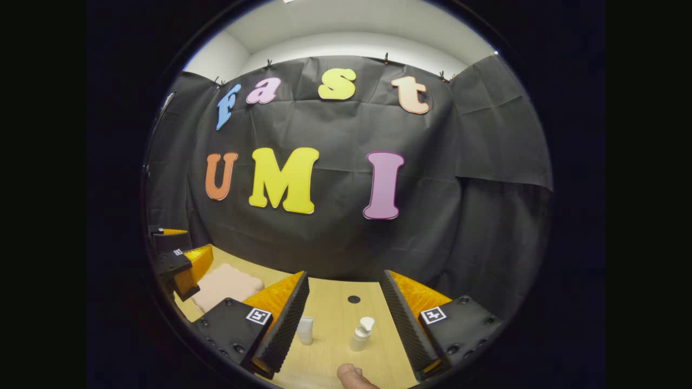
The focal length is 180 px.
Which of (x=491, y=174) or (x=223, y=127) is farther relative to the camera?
(x=223, y=127)

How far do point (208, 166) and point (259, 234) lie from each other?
59.5cm

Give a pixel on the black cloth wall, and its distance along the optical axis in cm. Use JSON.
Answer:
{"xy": [346, 216], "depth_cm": 77.4}

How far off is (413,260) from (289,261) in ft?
2.020

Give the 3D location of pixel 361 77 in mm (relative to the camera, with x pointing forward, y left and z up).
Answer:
(688, -90, 802)

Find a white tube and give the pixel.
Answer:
(305, 330)

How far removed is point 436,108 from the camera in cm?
70.3

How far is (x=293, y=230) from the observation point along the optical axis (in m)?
0.792

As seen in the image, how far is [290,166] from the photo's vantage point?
75.4 centimetres

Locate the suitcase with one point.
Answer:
(226,283)

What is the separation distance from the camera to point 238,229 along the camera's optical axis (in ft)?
2.744

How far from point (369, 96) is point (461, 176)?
65.7cm

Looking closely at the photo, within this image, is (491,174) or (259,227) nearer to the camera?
(491,174)

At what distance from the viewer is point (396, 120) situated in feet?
2.348

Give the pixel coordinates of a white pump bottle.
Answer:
(360,334)

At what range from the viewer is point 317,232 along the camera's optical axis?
78.9 cm

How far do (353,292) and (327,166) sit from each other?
651 millimetres

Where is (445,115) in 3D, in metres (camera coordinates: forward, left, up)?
(0.718, -0.543, 0.581)

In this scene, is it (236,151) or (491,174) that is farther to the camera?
(236,151)

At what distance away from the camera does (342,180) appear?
75.4 cm

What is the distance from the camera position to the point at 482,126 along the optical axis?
0.583 meters
